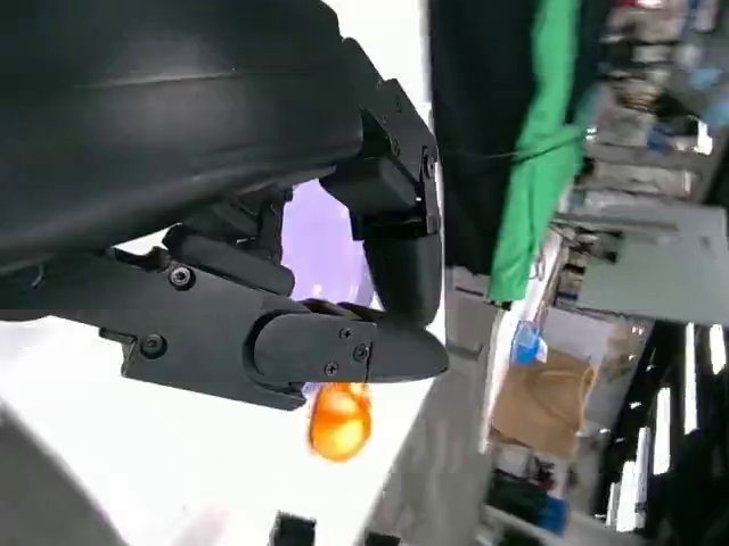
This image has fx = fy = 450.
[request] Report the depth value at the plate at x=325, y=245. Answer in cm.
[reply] Approx. 41 cm.
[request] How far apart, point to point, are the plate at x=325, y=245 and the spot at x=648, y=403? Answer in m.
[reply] Approx. 5.26 m.
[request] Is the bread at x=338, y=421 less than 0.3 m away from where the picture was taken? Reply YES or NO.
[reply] NO.
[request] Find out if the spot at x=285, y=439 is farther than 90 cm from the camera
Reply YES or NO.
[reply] NO.
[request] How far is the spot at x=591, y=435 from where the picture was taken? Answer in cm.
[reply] Approx. 495 cm.
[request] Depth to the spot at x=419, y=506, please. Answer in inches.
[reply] Approx. 119 in.
